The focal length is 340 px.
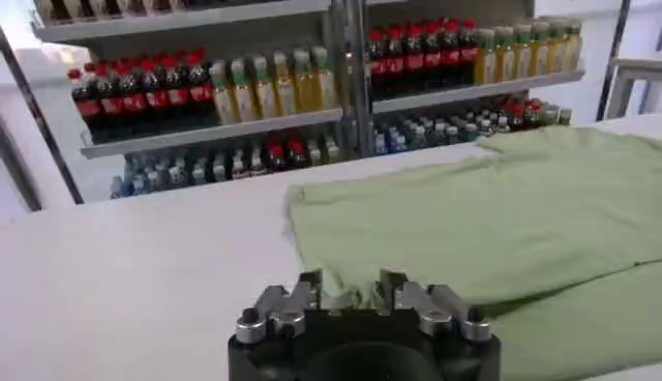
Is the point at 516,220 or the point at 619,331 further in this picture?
the point at 516,220

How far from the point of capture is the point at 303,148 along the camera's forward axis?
128.1 centimetres

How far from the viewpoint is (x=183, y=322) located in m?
0.28

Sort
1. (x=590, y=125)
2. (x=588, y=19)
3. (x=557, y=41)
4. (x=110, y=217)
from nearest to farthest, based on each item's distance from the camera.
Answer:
(x=110, y=217)
(x=590, y=125)
(x=557, y=41)
(x=588, y=19)

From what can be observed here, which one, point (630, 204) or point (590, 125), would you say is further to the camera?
point (590, 125)

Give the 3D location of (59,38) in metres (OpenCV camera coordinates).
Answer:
(-0.819, -0.469, 1.018)

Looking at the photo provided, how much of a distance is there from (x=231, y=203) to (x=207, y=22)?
0.84 meters

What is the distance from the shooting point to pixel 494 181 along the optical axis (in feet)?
1.48

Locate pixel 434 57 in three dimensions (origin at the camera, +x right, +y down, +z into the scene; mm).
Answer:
(373, -498, 1233)

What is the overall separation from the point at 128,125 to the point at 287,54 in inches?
23.45

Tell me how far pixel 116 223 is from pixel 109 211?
47 mm

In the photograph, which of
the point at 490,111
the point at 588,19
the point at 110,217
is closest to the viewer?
the point at 110,217

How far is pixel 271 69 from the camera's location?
46.61 inches

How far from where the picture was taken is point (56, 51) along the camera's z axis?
139.5 cm

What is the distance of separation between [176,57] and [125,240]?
3.036ft

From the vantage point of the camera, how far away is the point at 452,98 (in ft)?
4.24

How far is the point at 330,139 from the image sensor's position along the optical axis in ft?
4.54

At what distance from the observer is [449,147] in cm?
57.7

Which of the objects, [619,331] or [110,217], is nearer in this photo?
[619,331]

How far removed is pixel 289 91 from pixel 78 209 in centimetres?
81.3

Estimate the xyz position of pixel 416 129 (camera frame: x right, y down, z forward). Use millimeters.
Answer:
(330, -254, 1335)

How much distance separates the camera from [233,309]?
29.0 cm

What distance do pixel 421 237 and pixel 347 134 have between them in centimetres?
92.0
